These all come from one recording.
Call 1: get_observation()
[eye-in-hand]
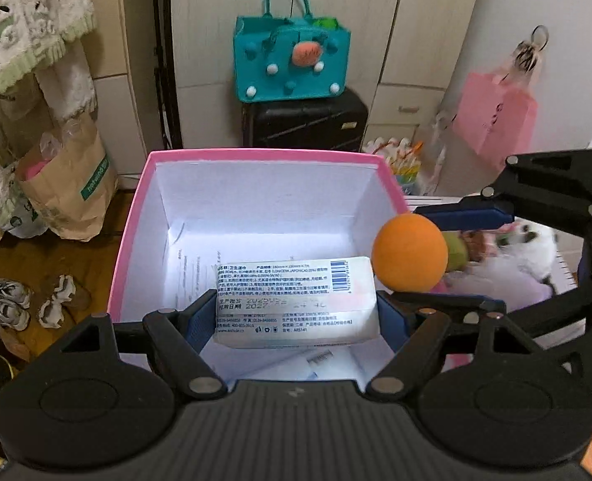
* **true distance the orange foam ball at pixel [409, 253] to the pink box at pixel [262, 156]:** 15.5 cm
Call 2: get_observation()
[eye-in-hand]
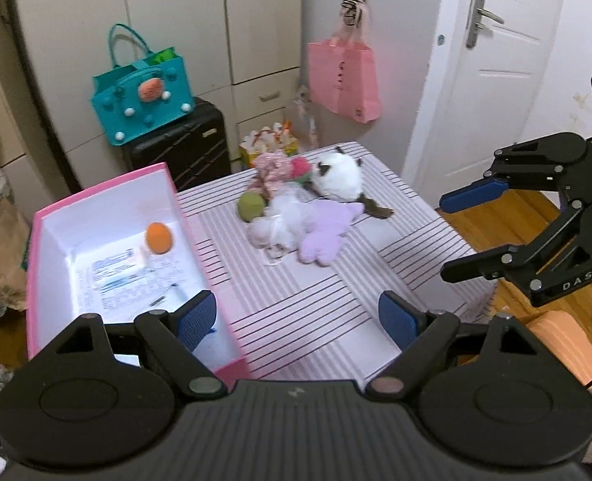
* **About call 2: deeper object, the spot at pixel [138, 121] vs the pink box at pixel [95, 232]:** the spot at pixel [138, 121]
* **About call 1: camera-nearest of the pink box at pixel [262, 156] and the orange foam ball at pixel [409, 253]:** the orange foam ball
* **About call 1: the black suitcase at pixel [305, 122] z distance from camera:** 77.3 cm
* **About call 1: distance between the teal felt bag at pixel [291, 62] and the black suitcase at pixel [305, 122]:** 16.9 cm
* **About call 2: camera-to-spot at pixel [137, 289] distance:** 36.3 cm
